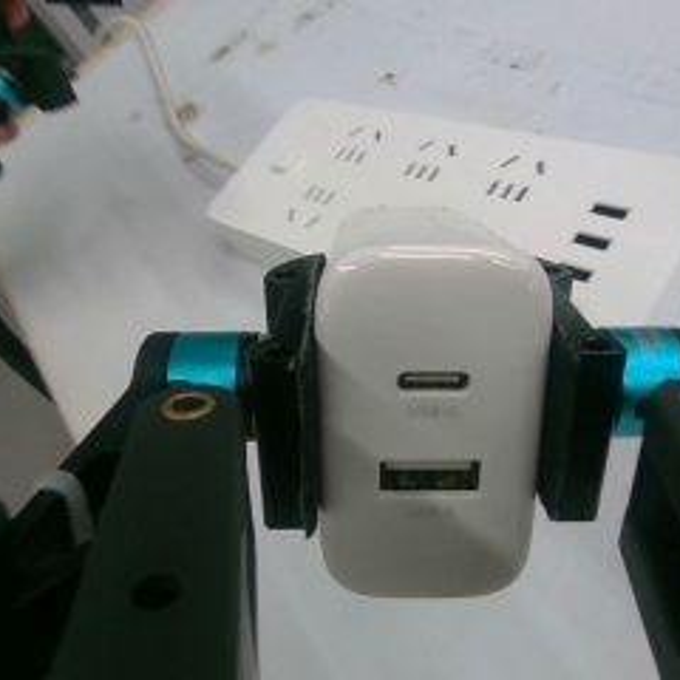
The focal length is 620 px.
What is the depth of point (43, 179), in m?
0.47
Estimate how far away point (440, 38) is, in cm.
36.4
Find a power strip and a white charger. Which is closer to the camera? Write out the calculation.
Power strip: at (602, 208), depth ≈ 21.9 cm
White charger: at (432, 321), depth ≈ 8.9 cm
Depths: 8.9 < 21.9
Answer: white charger
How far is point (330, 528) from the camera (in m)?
0.10
